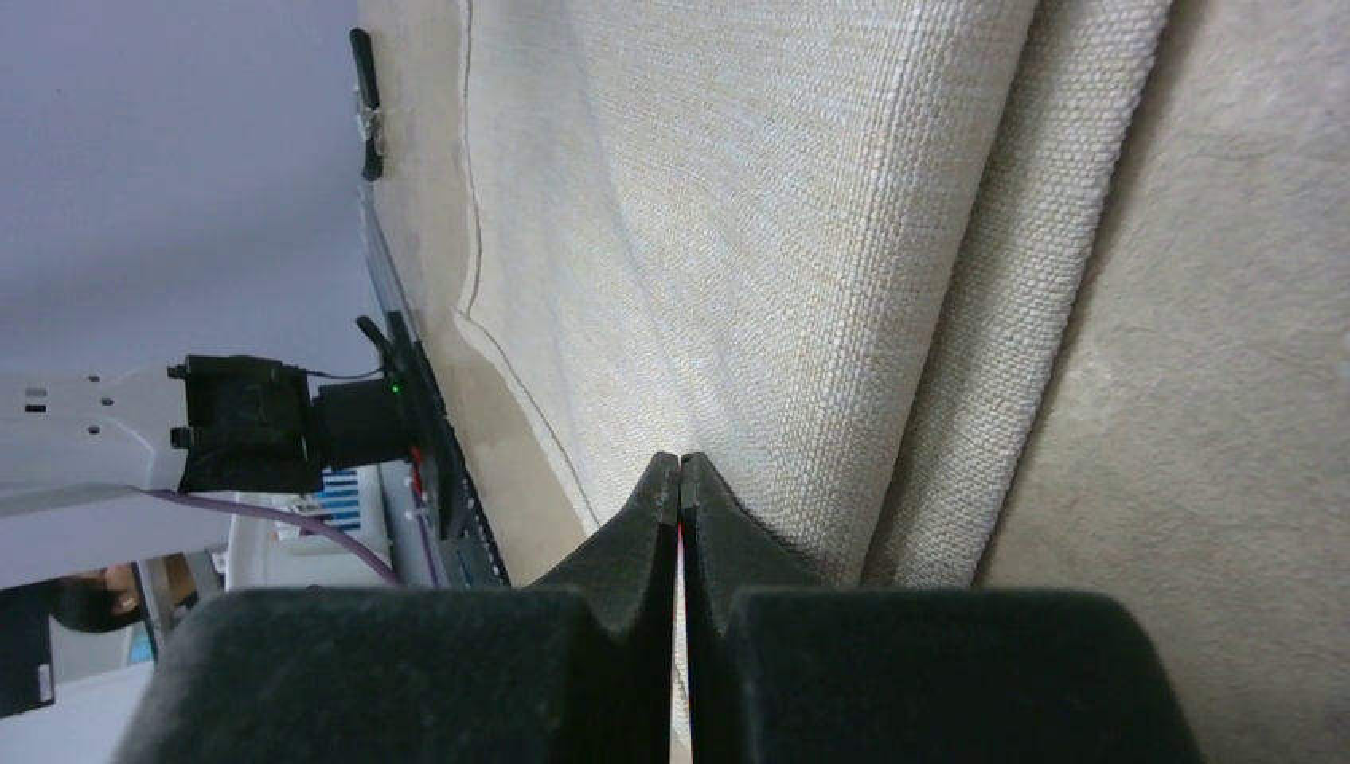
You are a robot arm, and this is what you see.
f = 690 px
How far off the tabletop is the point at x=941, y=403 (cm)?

~0.0 cm

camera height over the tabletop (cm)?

~7.4 cm

